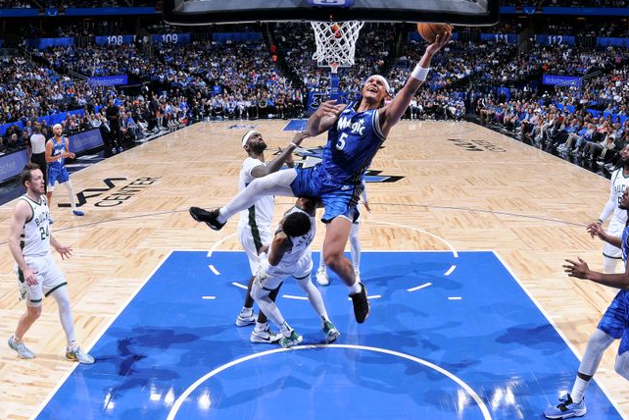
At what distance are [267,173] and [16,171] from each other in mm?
11900

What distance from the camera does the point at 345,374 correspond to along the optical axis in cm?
579

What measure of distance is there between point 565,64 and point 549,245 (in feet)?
94.1

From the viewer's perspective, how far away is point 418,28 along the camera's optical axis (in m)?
5.50

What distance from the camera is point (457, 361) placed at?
605 centimetres

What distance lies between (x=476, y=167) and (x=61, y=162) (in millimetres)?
10238

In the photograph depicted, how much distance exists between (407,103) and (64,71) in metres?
32.7

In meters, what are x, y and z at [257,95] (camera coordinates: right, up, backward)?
(-2.83, 5.65, -32.26)

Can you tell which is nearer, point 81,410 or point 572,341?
point 81,410

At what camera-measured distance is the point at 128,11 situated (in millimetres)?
40626

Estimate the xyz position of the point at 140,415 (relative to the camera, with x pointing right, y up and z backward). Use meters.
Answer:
(-1.37, -1.61, -5.15)

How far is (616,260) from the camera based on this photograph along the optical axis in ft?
27.7

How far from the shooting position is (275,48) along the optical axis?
40496mm

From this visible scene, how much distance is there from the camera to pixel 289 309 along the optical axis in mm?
7290

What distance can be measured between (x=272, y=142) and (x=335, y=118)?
53.7ft

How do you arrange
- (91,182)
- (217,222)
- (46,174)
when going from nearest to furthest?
(217,222) → (46,174) → (91,182)

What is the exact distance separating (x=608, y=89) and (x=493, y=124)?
4.90 metres

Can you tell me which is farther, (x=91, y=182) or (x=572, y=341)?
(x=91, y=182)

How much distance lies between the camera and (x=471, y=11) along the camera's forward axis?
21.5ft

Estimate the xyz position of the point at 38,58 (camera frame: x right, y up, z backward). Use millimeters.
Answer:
(-14842, 8150, -35288)

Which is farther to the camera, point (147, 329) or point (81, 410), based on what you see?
point (147, 329)

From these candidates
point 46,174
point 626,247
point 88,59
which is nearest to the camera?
point 626,247

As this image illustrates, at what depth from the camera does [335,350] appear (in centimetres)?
625
